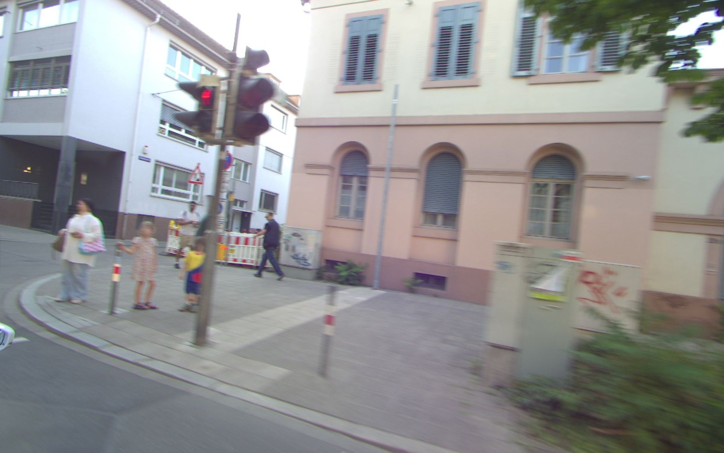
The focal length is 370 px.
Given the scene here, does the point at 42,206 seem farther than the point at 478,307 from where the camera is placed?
Yes

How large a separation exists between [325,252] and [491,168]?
16.4 feet

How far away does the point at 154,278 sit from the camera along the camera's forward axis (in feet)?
18.5

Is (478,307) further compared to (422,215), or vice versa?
(422,215)

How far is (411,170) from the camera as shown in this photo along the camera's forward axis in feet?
32.6

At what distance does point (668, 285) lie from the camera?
8.16 m

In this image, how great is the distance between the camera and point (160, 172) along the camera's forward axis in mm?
19773

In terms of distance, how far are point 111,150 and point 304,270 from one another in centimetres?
1280

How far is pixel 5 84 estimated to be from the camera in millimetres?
17580

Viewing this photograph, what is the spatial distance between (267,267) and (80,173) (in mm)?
15254

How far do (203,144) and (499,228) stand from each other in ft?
23.2

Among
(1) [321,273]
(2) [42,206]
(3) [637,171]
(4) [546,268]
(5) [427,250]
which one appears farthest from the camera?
(2) [42,206]

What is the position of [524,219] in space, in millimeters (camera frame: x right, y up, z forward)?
(3966, 394, 9182)

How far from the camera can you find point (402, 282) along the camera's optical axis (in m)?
9.89

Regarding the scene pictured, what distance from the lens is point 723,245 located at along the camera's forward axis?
788 cm

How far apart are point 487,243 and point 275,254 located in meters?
5.45

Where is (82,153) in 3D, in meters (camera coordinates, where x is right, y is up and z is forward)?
(-14.35, 4.06, 19.01)

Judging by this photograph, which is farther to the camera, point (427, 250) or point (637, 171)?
point (427, 250)

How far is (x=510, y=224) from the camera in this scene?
29.7 ft

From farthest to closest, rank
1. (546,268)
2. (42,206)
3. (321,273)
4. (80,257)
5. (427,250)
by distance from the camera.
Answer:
(42,206), (321,273), (427,250), (80,257), (546,268)

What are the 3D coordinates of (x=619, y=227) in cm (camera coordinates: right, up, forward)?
(567, 20, 823)

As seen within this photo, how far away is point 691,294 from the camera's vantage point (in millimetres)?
8024

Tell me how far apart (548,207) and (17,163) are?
2359 cm
